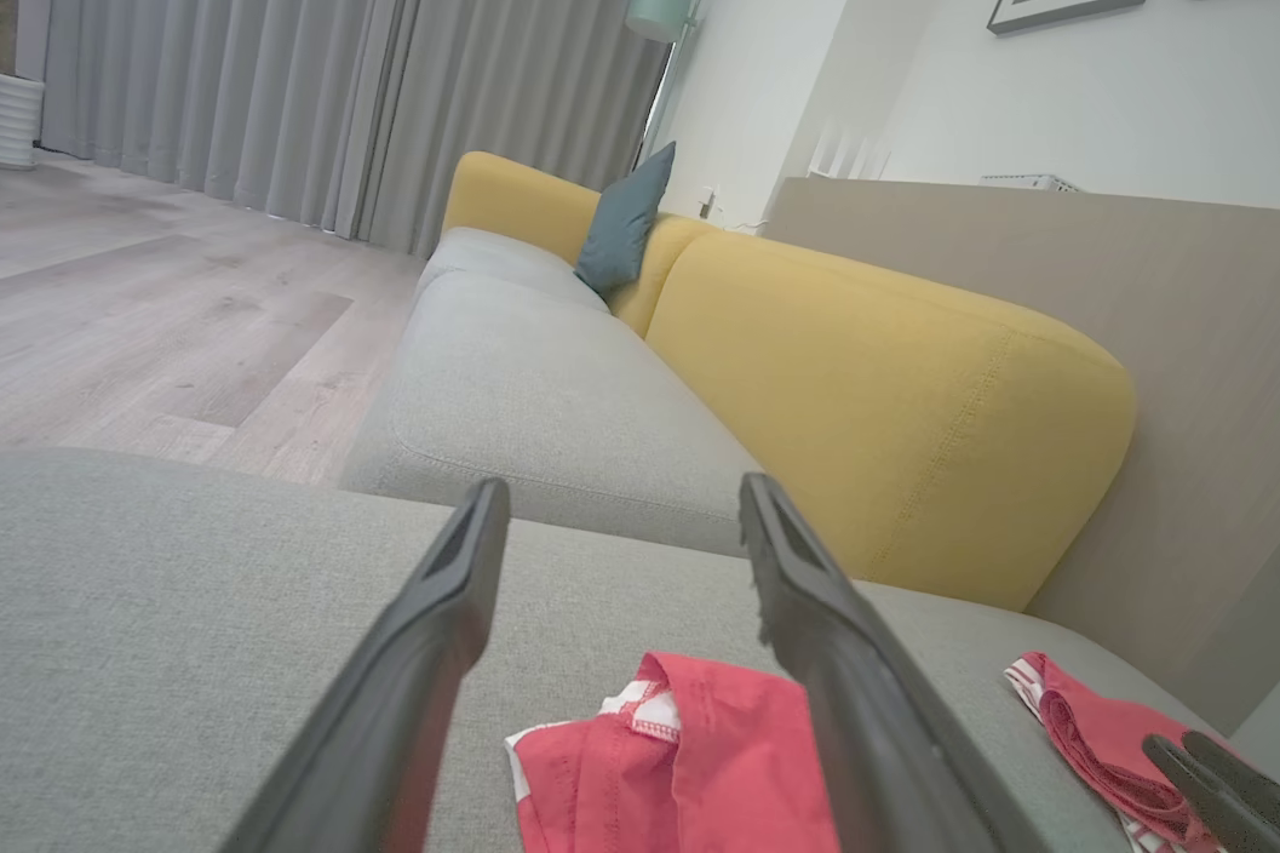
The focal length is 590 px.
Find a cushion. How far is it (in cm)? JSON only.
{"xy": [531, 396], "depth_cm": 75.4}
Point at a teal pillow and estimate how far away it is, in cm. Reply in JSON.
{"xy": [606, 269], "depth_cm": 190.5}
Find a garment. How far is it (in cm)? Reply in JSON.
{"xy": [687, 772], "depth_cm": 23.0}
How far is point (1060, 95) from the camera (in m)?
1.257
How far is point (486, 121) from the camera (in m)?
3.260
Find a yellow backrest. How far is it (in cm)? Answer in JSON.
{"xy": [929, 408], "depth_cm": 69.2}
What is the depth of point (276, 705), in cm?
24.8
